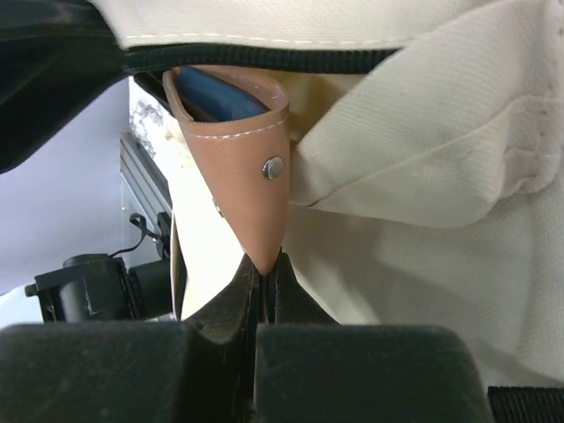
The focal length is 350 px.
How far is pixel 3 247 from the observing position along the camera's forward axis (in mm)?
565

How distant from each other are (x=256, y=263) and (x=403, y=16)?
0.079m

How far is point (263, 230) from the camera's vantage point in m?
0.104

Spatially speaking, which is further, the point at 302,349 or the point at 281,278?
the point at 281,278

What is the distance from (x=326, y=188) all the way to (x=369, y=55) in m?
0.043

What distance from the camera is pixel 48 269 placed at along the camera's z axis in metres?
0.634

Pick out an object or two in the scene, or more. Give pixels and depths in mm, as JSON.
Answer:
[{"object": "tan leather case", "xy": [238, 132], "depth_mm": 83}]

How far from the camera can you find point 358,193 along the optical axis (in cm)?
9.8

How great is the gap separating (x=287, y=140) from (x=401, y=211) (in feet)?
0.119

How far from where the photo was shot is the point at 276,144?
0.090 metres

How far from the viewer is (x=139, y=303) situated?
35.7cm

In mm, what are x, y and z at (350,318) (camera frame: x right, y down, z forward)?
(28, 44, 145)

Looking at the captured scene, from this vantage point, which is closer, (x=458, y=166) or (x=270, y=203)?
(x=458, y=166)

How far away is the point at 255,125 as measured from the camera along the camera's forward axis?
84mm

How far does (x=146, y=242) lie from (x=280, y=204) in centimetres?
47.1

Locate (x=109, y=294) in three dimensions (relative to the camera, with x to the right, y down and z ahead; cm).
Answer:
(-16.8, 7.8, 33.0)

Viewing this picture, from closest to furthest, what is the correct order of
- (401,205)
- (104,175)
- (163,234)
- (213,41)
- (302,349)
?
(302,349), (213,41), (401,205), (163,234), (104,175)

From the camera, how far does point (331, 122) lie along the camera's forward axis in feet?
0.276
